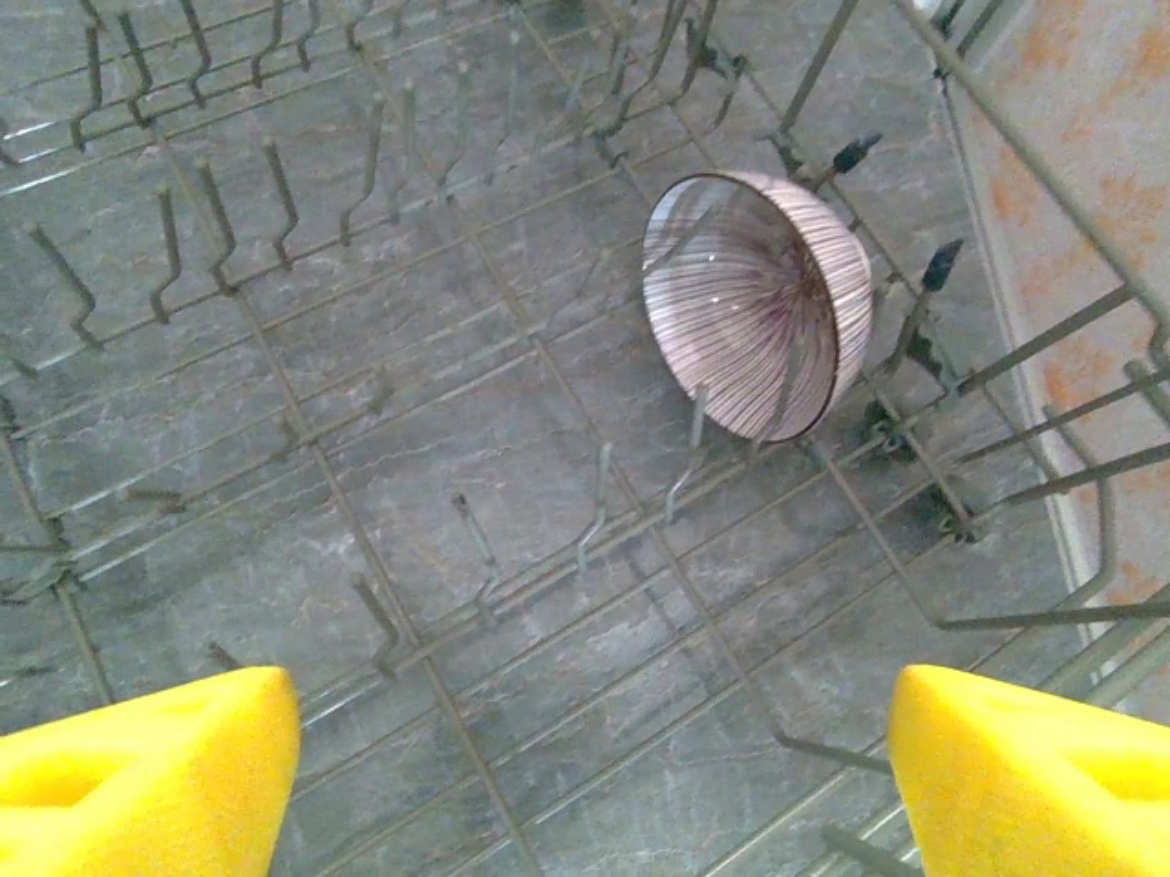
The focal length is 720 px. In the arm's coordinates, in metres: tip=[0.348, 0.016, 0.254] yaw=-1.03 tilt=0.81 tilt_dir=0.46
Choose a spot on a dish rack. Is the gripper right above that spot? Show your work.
Dish rack: pixel (351, 424)
Going straight down, the gripper lands at: (548, 696)
Gap right in the picture ≈ -0.098 m
Gap up in the picture ≈ 0.124 m
Picture right, in the arm's axes = (cos(yaw), sin(yaw)) = (cos(-1.03), sin(-1.03)) = (0.515, -0.857)
Picture up, in the arm's axes = (-sin(yaw), cos(yaw)) = (0.857, 0.515)
Move = gap right × picture right + gap up × picture up = -0.098 × (0.515, -0.857) + 0.124 × (0.857, 0.515) = (0.056, 0.148) m
Goal = tip + move = (0.348, 0.016) + (0.056, 0.148) = (0.404, 0.164) m
Distance to move = √(0.056² + 0.148²) = 0.158 m
Lined up (within 0.02 m)? 0.158 ≥ 0.02, so no
